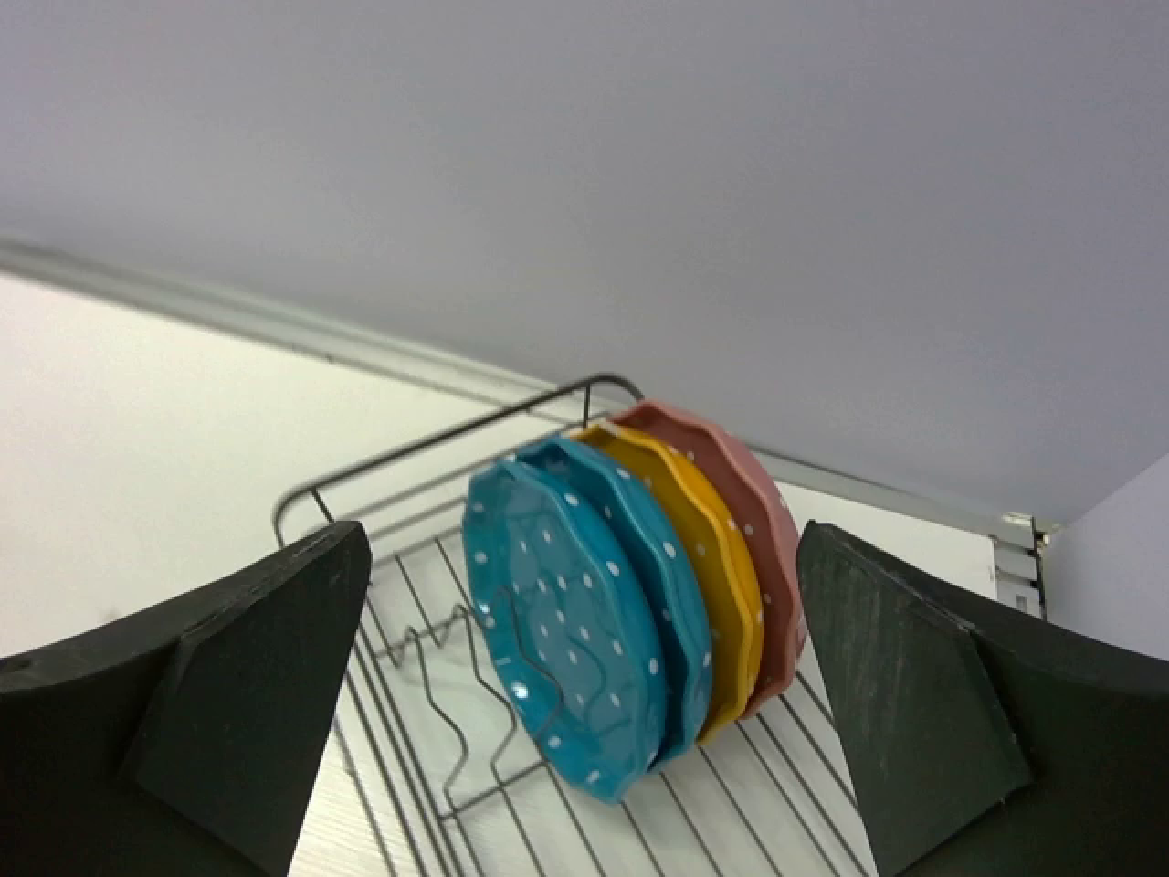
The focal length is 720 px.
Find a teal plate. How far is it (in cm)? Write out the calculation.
Position in the image: (567, 622)
Endpoints: (505, 462), (628, 786)
Span in pixels = sqrt((628 - 505)**2 + (786 - 462)**2) = 347 px
Actual span ~ 17.6 cm
Distance from the camera = focal length * actual span / span in pixels = 720 * 17.6 / 347 = 36.5 cm
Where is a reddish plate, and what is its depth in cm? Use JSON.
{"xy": [740, 479], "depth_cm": 37.2}
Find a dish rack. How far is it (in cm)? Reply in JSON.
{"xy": [461, 795], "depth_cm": 44.1}
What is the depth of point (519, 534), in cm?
42.6
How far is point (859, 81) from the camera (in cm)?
36.2
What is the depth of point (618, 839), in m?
0.43
